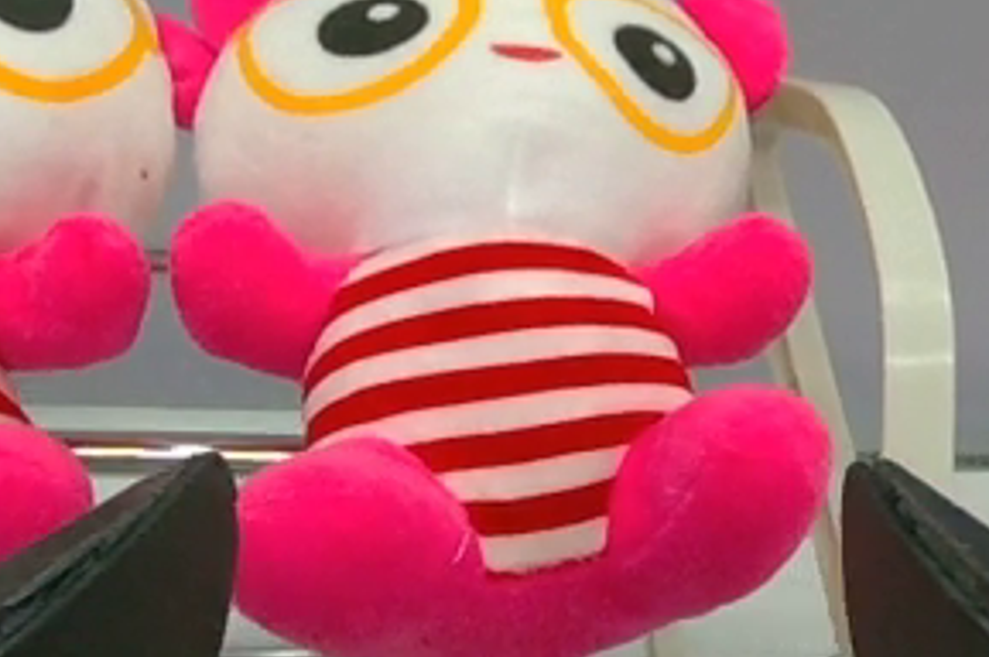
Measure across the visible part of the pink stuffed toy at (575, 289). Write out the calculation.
Real size ≈ 12.6 cm
Edges: (191, 332), (810, 264)
Apparent size = √((810 − 191)² + (332 − 264)²) = 623 px
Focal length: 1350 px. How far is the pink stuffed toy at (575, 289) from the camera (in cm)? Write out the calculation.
Distance = focal length × real size ÷ apparent size = 1350 × 12.6 ÷ 623 = 27.3 cm
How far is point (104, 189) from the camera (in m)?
0.27
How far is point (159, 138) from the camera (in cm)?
28.3
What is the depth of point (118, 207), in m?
0.28
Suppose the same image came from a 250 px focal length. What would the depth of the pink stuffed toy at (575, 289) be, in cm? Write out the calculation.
Distance = focal length × real size ÷ apparent size = 250 × 12.6 ÷ 623 = 5.1 cm
